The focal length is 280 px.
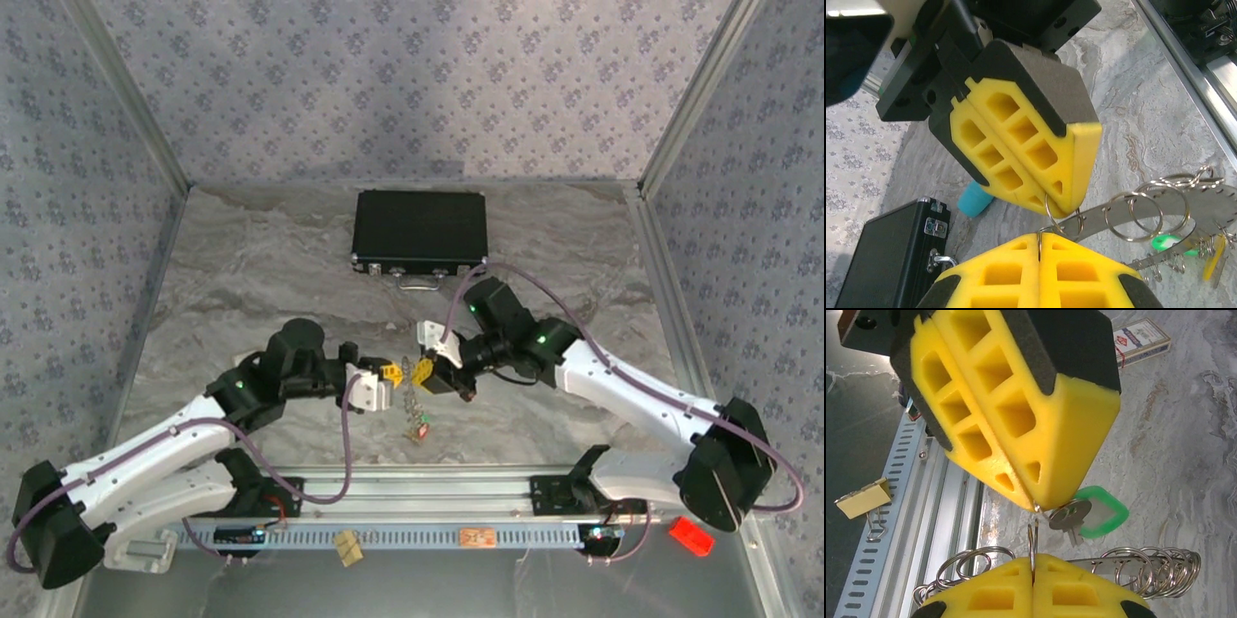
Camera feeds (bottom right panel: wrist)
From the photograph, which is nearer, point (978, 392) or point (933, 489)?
point (978, 392)

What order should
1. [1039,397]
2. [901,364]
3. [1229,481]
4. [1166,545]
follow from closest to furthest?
[1039,397] → [901,364] → [1166,545] → [1229,481]

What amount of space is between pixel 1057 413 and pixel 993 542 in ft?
0.804

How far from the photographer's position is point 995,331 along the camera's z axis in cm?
6.7

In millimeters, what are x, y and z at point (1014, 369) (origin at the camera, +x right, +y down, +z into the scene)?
(-4, -23, 68)

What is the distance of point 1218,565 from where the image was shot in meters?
0.245

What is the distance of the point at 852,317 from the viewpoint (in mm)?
95

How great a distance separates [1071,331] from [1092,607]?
0.067 meters

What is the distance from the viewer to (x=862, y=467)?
37.1 centimetres

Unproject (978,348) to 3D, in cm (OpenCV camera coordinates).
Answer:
(-1.3, -2.9, 7.1)

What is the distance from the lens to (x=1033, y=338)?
0.062 meters

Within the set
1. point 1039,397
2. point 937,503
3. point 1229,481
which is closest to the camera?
point 1039,397

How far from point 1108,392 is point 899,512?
0.312 meters

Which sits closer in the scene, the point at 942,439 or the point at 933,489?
the point at 942,439

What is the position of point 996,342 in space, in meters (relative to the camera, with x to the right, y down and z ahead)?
(-0.008, -0.029, 0.067)

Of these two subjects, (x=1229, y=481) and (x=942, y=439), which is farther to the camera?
(x=1229, y=481)

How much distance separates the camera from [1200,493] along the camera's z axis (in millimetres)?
279

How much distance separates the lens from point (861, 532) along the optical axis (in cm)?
32.1

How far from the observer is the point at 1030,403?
0.070m

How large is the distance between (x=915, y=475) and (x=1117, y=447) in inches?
9.64

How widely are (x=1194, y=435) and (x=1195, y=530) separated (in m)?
0.110

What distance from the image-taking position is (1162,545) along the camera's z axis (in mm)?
261
